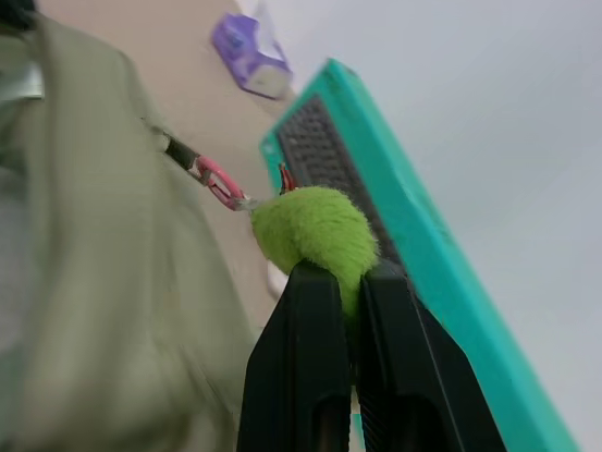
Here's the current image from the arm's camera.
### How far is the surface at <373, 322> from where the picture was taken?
Along the camera's viewing axis, the surface at <373, 322> is 71mm out.

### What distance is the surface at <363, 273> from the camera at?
The distance between the lens and the surface at <363, 273> is 82mm.

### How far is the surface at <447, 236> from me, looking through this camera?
The z-distance from the camera to the surface at <447, 236> is 399mm.

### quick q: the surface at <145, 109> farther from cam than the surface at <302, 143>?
No

